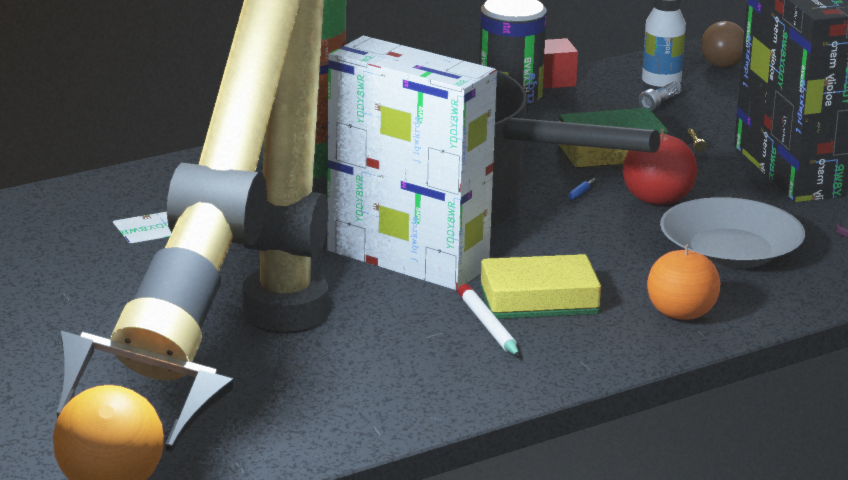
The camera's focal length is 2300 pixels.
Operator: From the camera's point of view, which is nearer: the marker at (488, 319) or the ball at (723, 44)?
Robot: the marker
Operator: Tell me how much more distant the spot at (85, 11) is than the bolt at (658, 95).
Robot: about 8.5 ft
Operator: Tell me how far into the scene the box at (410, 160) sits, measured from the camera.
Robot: about 7.1 ft
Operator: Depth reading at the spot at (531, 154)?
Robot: about 8.2 ft
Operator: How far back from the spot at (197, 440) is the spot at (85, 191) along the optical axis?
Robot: about 1.4 ft
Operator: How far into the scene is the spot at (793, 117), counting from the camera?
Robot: about 7.8 ft
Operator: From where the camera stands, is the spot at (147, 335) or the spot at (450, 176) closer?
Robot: the spot at (147, 335)
